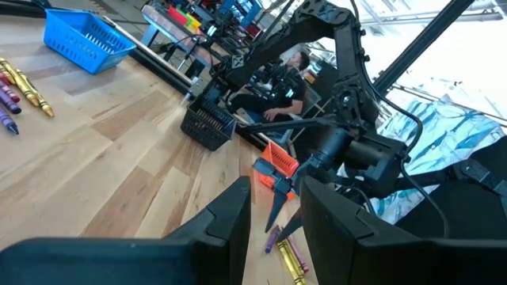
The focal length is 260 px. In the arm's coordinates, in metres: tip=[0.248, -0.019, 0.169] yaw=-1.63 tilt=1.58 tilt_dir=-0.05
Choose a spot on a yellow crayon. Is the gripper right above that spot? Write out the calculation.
Yellow crayon: at (46, 108)
Spot straight below the gripper: below the picture
Offset right in the picture ≈ -0.215 m
Offset up in the picture ≈ 0.223 m
Picture right, in the arm's axes = (cos(yaw), sin(yaw)) = (cos(-1.63), sin(-1.63)) = (-0.059, -0.998)
Picture up, in the arm's axes = (-sin(yaw), cos(yaw)) = (0.998, -0.059)
Move = offset right × picture right + offset up × picture up = -0.215 × (-0.059, -0.998) + 0.223 × (0.998, -0.059) = (0.235, 0.201) m
New position = tip + move = (0.248, -0.019) + (0.235, 0.201) = (0.483, 0.182) m
Distance to move = √(0.235² + 0.201²) = 0.309 m
Lined up (within 0.02 m)? 0.309 ≥ 0.02, so no
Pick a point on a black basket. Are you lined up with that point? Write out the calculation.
Black basket: at (208, 125)
Spot straight below the gripper: below the picture
Offset right in the picture ≈ -0.036 m
Offset up in the picture ≈ 0.414 m
Picture right, in the arm's axes = (cos(yaw), sin(yaw)) = (cos(-1.63), sin(-1.63)) = (-0.059, -0.998)
Picture up, in the arm's axes = (-sin(yaw), cos(yaw)) = (0.998, -0.059)
Move = offset right × picture right + offset up × picture up = -0.036 × (-0.059, -0.998) + 0.414 × (0.998, -0.059) = (0.415, 0.012) m
New position = tip + move = (0.248, -0.019) + (0.415, 0.012) = (0.663, -0.007) m
Distance to move = √(0.415² + 0.012²) = 0.415 m
Lined up (within 0.02 m)? 0.415 ≥ 0.02, so no
